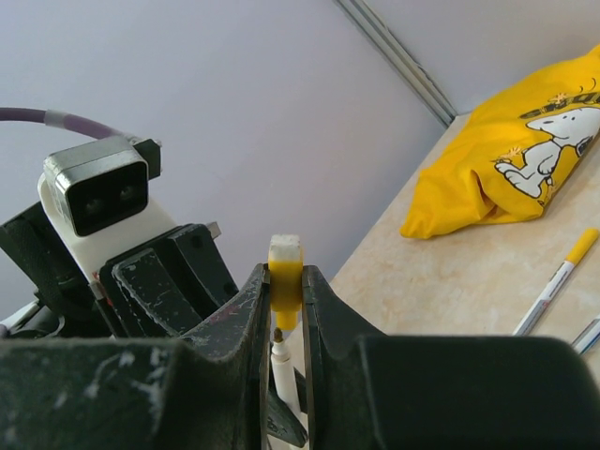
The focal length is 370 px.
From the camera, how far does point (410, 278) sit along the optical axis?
0.544 m

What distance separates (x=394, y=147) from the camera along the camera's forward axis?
81.9cm

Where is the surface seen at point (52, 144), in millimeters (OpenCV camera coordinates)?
(-420, -142, 618)

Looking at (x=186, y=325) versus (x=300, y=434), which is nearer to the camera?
(x=300, y=434)

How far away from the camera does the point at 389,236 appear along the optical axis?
0.672m

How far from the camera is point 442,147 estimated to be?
744 millimetres

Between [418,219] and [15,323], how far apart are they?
1.625 ft

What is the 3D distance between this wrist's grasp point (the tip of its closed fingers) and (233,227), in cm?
59.1

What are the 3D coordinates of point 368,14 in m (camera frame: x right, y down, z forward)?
(0.143, -0.444, 0.757)

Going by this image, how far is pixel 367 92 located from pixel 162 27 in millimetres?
423

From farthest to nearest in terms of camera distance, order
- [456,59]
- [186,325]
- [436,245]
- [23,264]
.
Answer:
1. [456,59]
2. [436,245]
3. [23,264]
4. [186,325]

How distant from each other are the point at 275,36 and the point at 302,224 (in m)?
0.379

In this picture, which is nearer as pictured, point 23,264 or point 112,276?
point 112,276

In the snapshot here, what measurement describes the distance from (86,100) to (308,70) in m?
0.419

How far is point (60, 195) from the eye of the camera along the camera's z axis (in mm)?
174

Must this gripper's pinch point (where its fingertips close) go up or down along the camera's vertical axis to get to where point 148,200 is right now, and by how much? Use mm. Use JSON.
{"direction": "up", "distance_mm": 36}

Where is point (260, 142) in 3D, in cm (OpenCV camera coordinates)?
(-7.9, -16.9, 72.9)

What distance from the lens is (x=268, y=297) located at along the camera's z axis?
0.402 ft

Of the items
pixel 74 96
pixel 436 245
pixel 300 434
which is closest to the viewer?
pixel 300 434

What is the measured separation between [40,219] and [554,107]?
0.571m

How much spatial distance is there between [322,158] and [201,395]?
748 mm

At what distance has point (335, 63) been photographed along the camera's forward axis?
0.764 metres

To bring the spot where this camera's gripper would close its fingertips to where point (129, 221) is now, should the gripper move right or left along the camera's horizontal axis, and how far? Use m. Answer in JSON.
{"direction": "left", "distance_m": 0.094}

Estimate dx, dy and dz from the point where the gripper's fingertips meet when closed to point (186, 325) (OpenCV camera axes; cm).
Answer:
(-5.4, 2.9, 3.6)

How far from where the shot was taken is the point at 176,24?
2.191ft

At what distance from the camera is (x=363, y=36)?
77.8 centimetres

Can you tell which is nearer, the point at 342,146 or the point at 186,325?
the point at 186,325
